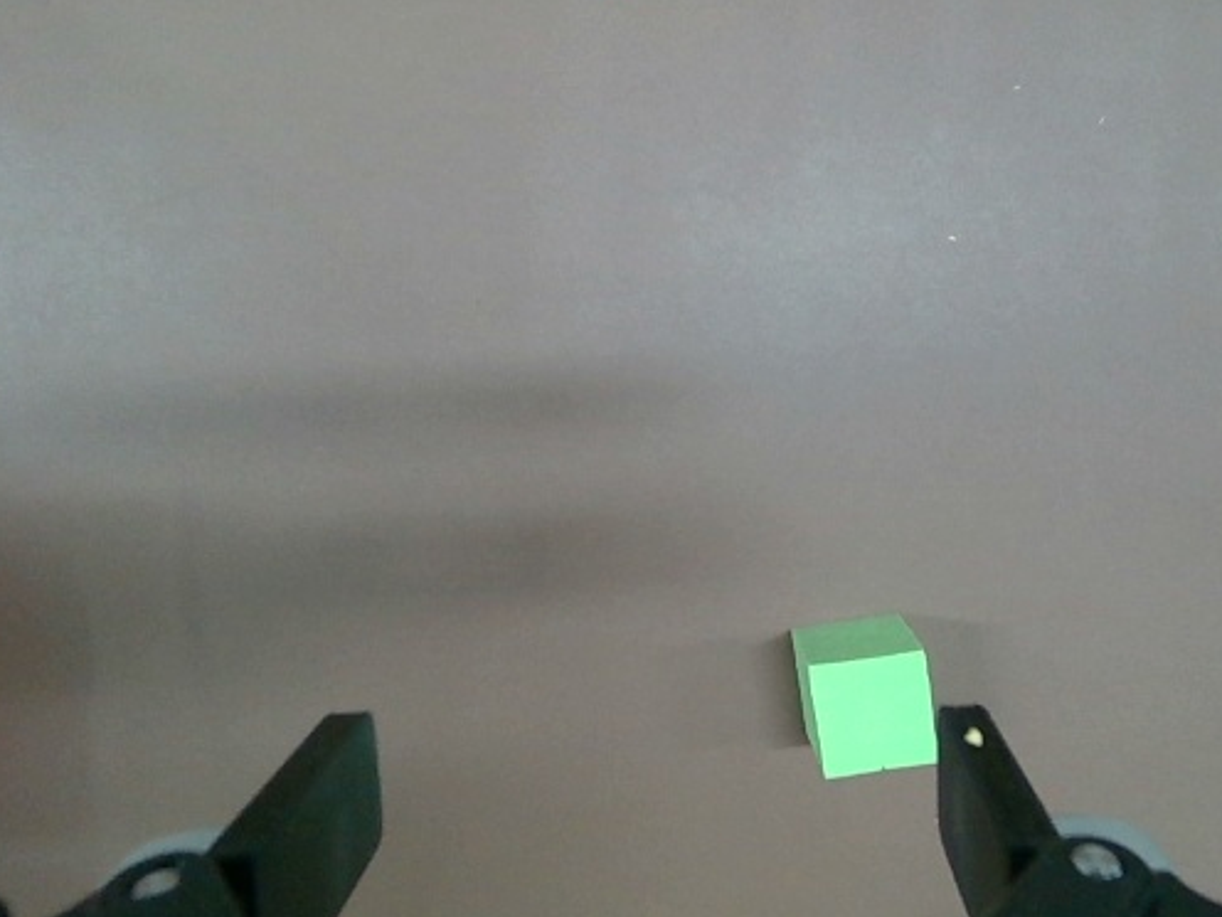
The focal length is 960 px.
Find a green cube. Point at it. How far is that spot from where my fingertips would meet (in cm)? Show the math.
Where the fingertips would meet: pixel (659, 720), depth: about 16.4 cm
Green cube: pixel (861, 666), depth: about 47.3 cm
Ahead = object depth - fingertip depth = 47.3 - 16.4 = 30.9 cm
Right of the fingertips: about 8.0 cm
Down from the fingertips: about 8.6 cm
Straight-line distance = sqrt(ahead^2 + right^2 + down^2) = sqrt(30.9^2 + 8.0^2 + 8.6^2) = 33.1 cm
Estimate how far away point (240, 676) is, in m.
0.52
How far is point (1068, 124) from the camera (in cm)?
51.0
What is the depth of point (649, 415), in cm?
51.5
